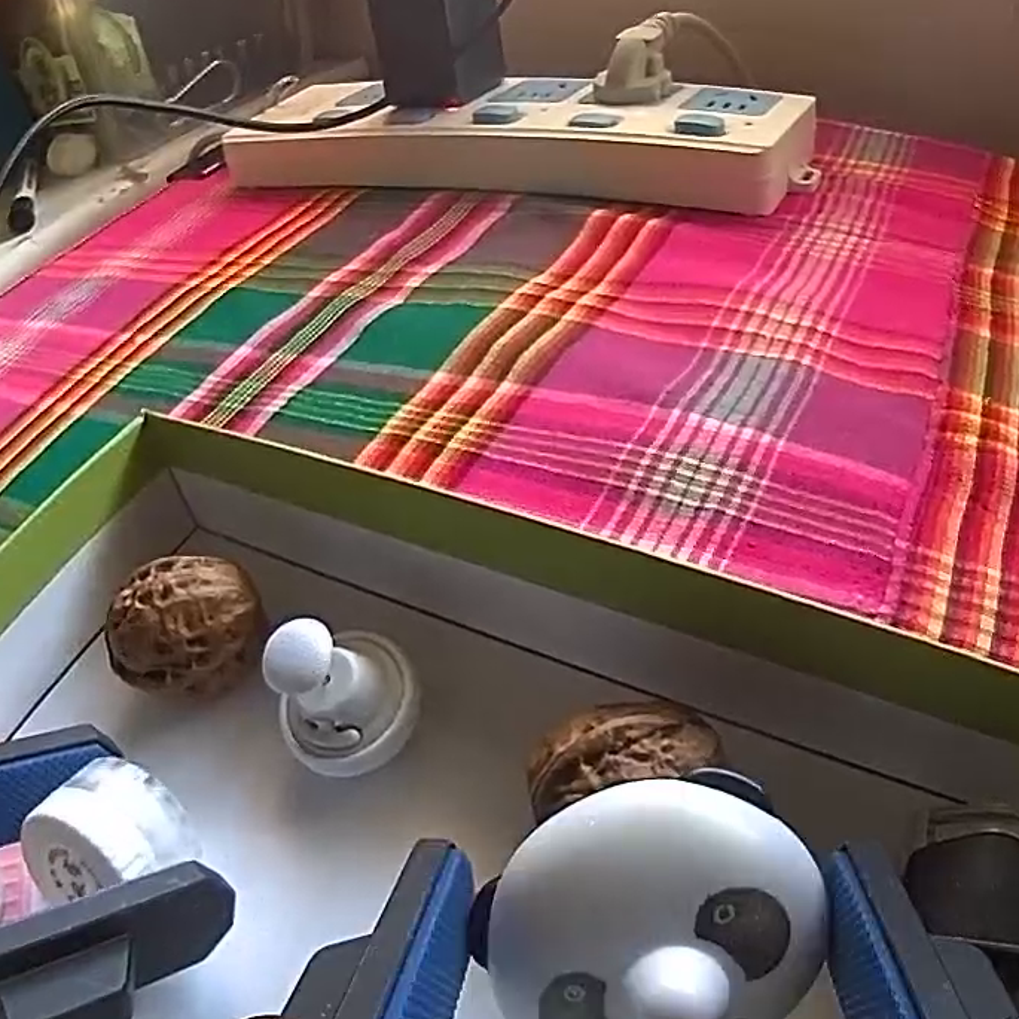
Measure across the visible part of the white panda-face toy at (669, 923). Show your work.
True size ~ 4.3 cm
Endpoints: (492, 983), (818, 874)
Size in pixels = sqrt((818 - 492)**2 + (983 - 874)**2) = 344 px
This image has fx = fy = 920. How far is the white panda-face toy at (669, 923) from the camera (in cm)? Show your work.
Depth = focal length * true size / size in pixels = 920 * 4.3 / 344 = 11.5 cm
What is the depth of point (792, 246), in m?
0.274
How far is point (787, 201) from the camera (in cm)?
29.7
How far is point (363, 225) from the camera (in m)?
0.308
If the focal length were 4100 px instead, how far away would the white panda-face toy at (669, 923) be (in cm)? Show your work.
Depth = focal length * true size / size in pixels = 4100 * 4.3 / 344 = 51.2 cm
